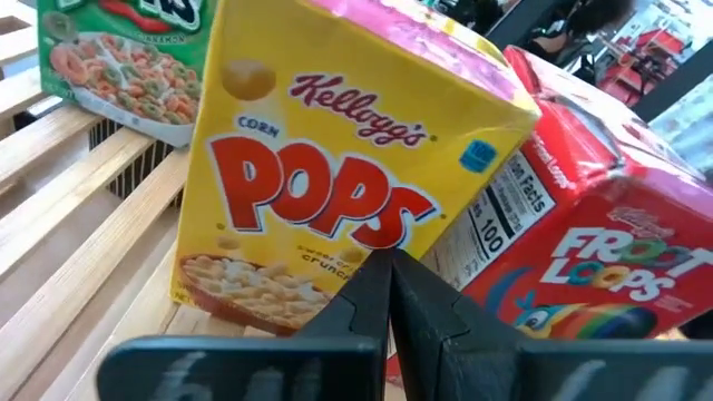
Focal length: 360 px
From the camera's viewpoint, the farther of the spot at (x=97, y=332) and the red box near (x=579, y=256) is the spot at (x=97, y=332).
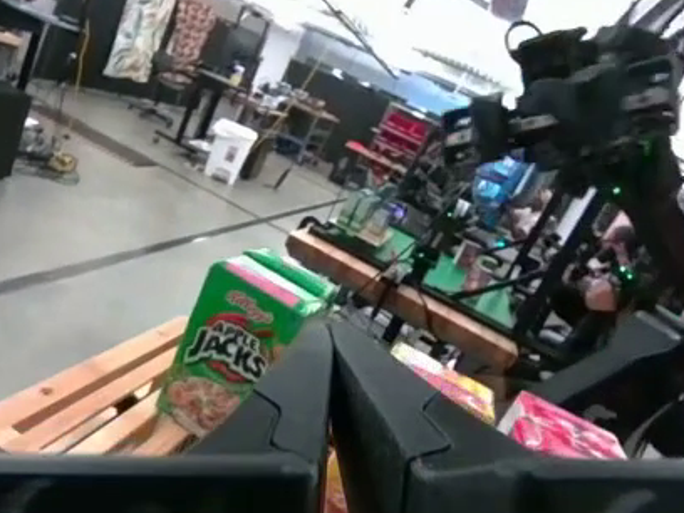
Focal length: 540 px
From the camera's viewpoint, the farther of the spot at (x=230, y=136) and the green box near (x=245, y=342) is the spot at (x=230, y=136).
